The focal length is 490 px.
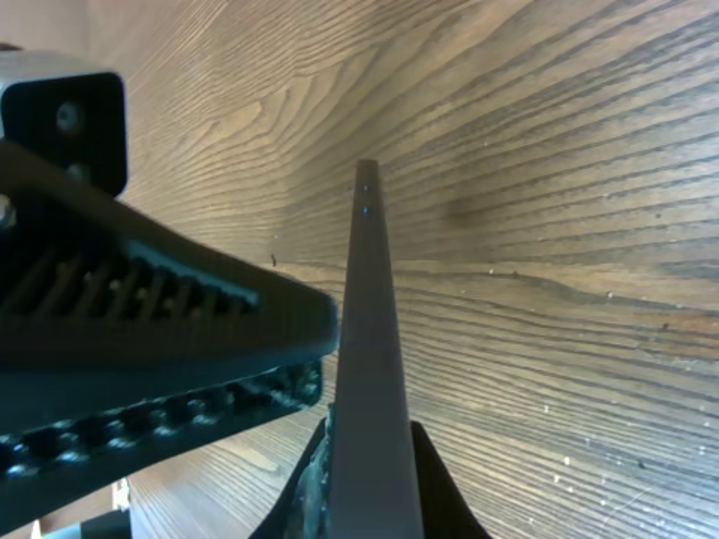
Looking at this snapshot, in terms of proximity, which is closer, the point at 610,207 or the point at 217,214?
the point at 610,207

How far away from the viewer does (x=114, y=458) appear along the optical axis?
8.7cm

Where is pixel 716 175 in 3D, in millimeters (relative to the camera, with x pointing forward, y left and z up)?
(154, -119, 31)

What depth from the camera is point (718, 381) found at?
159 mm

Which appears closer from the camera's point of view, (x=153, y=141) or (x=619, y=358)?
(x=619, y=358)

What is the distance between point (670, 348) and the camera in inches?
6.66

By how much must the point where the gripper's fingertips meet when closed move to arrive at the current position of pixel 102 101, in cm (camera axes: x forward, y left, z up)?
(5.2, 8.1, 8.4)

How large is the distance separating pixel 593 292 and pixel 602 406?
0.046m

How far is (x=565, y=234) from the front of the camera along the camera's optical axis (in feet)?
0.644

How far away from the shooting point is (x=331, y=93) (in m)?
0.304

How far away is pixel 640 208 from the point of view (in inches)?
6.82

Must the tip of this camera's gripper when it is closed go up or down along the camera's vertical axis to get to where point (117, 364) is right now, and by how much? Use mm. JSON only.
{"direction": "up", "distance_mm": 20}

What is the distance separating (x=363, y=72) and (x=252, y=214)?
0.157 m

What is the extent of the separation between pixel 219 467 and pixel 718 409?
44.1cm

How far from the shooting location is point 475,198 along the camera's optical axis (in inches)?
8.99

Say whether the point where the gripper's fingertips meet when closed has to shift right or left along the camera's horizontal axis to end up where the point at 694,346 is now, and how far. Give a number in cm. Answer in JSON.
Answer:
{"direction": "right", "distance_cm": 11.2}

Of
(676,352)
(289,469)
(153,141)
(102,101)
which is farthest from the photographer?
(153,141)

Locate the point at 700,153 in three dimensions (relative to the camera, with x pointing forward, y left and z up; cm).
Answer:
(15.7, -11.6, 3.9)

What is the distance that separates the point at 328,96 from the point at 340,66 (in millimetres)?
20

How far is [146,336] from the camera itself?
0.259 ft

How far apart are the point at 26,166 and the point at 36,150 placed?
0.051m

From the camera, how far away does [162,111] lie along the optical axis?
0.523 metres

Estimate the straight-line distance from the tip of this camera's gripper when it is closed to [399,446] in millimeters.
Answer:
27

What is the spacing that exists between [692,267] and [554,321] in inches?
2.26

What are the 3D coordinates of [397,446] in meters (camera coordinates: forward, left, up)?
(0.069, -0.006, -0.025)

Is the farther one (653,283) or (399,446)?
(653,283)

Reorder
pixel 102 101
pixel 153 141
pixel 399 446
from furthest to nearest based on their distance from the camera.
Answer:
1. pixel 153 141
2. pixel 102 101
3. pixel 399 446
